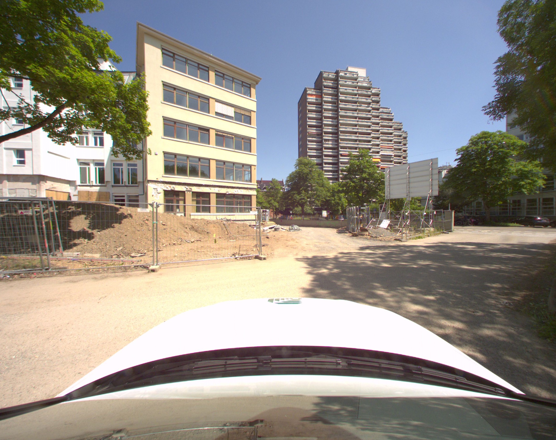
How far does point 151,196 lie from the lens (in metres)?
22.3

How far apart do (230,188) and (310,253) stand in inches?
822

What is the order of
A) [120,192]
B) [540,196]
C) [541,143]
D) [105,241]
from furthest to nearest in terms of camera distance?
[540,196], [120,192], [105,241], [541,143]

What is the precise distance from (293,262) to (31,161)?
31.7 metres

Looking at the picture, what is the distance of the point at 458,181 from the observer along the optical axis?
104ft

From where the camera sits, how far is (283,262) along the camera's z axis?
7364 mm

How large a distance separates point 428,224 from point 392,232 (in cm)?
532

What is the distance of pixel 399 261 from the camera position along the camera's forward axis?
736 cm

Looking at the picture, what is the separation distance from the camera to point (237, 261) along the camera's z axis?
761 centimetres

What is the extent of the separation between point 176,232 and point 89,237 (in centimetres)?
425

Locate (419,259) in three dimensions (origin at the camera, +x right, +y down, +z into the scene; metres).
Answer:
(5.11, 1.47, 7.70)

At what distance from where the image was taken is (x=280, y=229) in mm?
25768

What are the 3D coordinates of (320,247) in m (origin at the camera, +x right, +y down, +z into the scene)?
(2.13, 1.57, 11.39)

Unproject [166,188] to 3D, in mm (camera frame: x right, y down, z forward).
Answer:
(-12853, -3371, 23267)

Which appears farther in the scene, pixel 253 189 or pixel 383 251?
pixel 253 189

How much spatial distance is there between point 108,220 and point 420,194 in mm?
24769

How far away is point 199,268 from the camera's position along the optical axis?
651 centimetres

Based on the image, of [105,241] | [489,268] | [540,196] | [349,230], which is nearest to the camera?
[489,268]

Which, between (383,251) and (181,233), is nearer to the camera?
(383,251)

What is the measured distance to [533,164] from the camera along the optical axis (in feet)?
23.4

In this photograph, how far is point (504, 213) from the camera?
36.3m

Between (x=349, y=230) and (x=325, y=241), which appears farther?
(x=349, y=230)

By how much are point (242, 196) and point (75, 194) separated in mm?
20579
